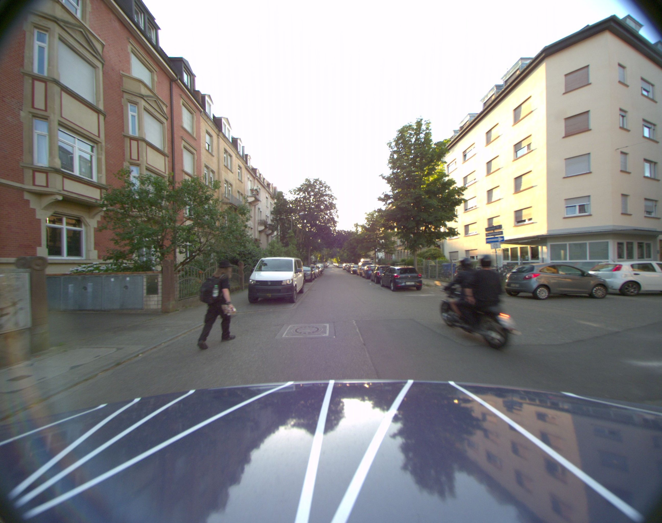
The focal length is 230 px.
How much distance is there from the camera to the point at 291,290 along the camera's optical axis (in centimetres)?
930

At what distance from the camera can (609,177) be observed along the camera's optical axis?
47.9ft

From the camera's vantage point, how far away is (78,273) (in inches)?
327

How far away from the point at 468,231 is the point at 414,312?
76.3 feet

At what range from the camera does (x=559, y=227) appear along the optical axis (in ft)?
53.3

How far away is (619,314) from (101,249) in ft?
68.5

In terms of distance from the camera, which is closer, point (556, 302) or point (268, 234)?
point (556, 302)

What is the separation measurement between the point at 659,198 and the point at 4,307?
3249 centimetres

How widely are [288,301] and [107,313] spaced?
5.84 m

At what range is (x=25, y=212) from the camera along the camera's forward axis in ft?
28.7

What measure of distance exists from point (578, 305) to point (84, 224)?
21.2 metres

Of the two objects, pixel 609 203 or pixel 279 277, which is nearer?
pixel 279 277

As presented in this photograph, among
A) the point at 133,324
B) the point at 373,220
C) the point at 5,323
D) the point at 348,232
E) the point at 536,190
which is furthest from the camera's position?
the point at 348,232

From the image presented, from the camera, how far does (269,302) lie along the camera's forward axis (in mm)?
8833

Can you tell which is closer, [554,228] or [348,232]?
[554,228]

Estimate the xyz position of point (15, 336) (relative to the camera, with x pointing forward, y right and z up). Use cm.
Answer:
(369, -502, -114)

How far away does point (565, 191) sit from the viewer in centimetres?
1601

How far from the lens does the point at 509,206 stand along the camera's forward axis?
2018 centimetres

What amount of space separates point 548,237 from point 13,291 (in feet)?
79.7

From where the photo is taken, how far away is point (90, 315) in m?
7.49

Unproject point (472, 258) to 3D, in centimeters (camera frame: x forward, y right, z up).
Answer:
(2715, 1635, 71)

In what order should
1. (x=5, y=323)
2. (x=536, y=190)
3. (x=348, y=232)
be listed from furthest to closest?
(x=348, y=232), (x=536, y=190), (x=5, y=323)

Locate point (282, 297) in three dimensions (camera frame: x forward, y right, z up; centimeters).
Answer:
(898, -194, -129)
